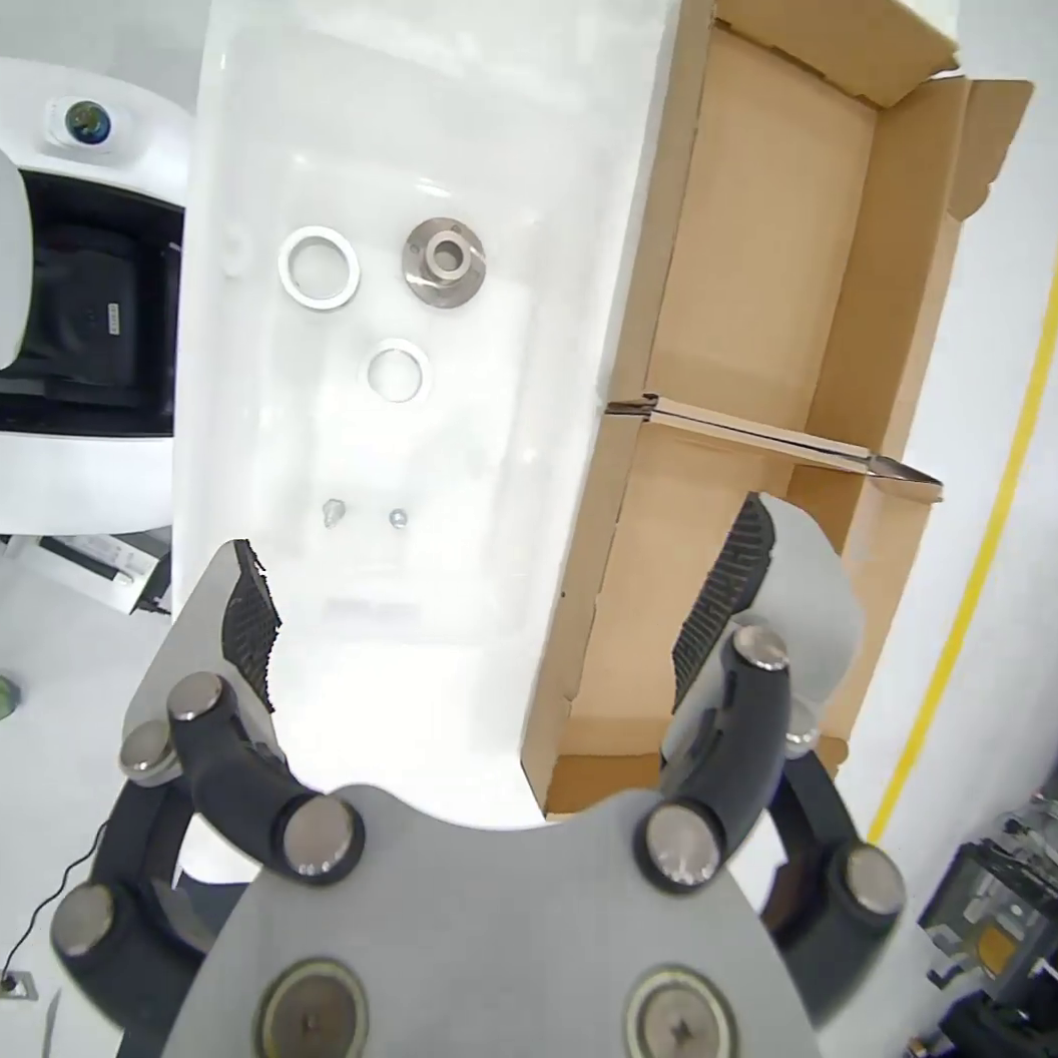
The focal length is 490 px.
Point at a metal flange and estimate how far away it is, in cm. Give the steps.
Pixel: (445, 261)
Edges: (412, 231), (475, 294)
Span in pixels = √((475 − 412)² + (294 − 231)²) = 89 px
Physical span ≈ 5.6 cm
Depth = focal length × physical span ÷ span in pixels = 490 × 5.6 ÷ 89 = 30.8 cm
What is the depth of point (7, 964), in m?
1.090
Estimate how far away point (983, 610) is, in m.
1.598
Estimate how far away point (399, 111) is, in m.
0.303
